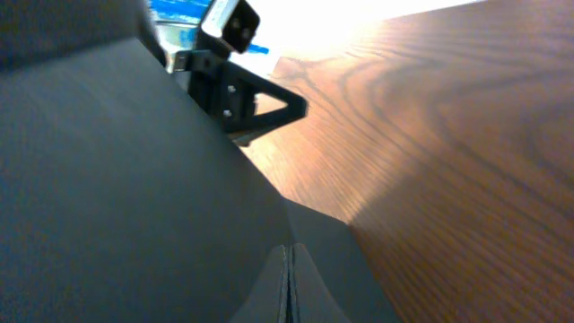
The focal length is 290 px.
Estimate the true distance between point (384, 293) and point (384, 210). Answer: around 72mm
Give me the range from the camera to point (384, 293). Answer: around 236mm
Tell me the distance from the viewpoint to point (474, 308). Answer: around 175mm
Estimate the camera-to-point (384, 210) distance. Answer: around 271mm
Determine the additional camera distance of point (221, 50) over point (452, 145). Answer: around 37mm
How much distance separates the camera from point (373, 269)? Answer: around 256mm
